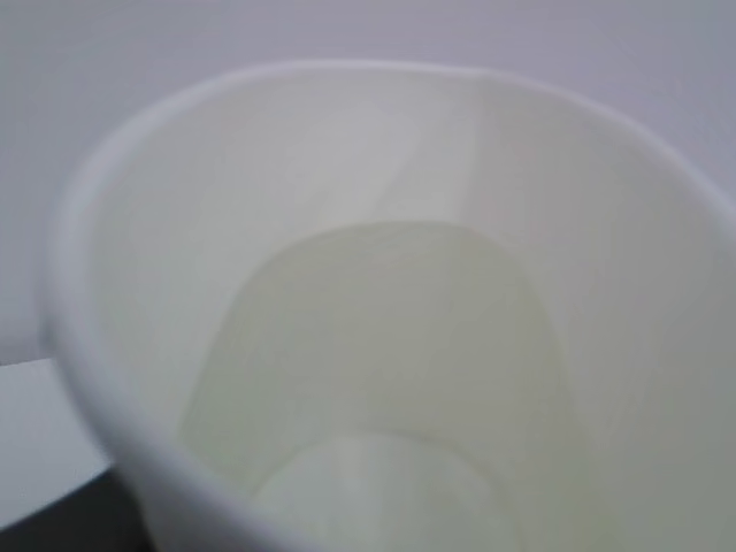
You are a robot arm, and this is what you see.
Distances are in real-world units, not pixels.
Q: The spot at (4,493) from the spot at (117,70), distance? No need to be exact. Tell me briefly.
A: Around 19 cm, point to point.
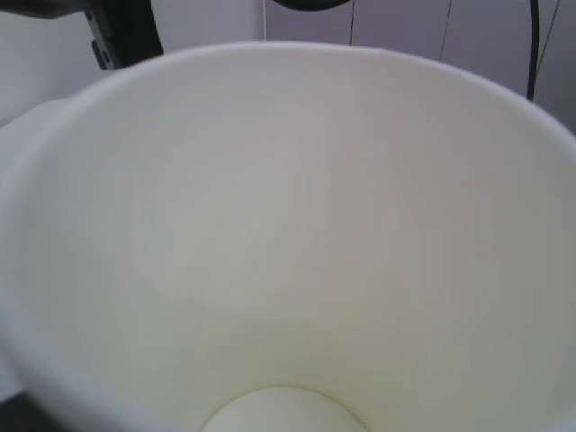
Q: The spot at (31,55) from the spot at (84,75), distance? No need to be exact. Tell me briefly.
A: Around 9 cm, point to point.
